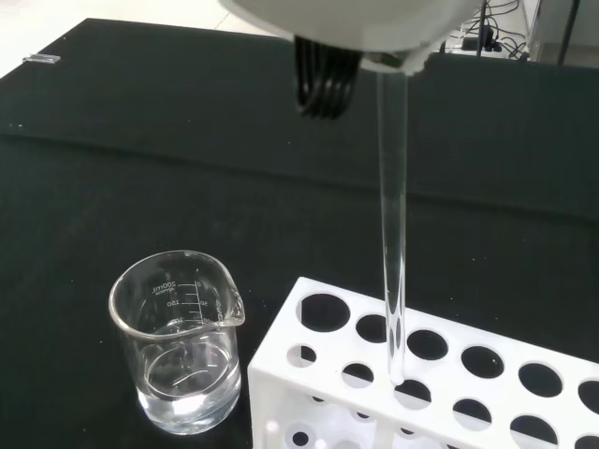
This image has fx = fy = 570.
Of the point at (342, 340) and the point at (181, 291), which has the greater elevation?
the point at (342, 340)
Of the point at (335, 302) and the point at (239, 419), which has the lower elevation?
the point at (239, 419)
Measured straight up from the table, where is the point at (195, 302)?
5.5 cm
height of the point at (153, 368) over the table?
6.4 cm
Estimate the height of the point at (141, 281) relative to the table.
8.8 cm
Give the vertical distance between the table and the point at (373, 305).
8.7 cm
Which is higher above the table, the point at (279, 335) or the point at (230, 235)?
the point at (279, 335)
